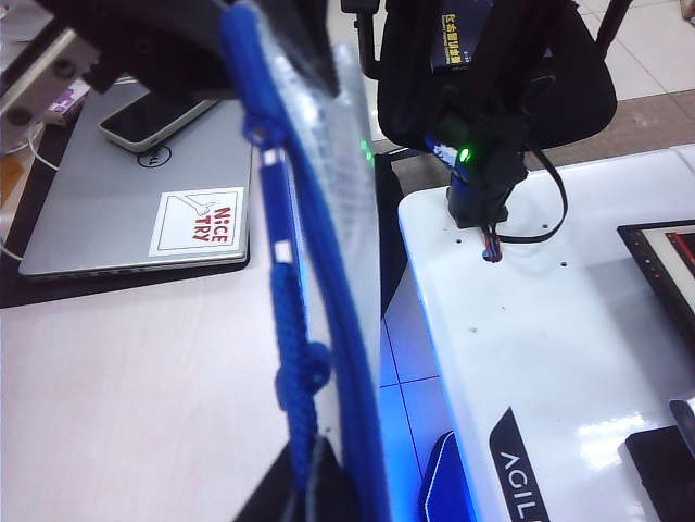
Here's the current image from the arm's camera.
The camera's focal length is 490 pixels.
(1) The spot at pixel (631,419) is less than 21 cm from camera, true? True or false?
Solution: False
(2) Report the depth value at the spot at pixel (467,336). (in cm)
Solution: Approximately 43.4 cm
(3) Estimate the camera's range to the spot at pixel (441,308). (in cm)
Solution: Approximately 45.1 cm
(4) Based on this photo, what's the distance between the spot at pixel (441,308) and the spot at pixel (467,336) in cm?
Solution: Approximately 3.5 cm
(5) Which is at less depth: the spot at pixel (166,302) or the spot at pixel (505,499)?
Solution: The spot at pixel (505,499)
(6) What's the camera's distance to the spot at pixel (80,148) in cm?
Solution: Approximately 58.0 cm
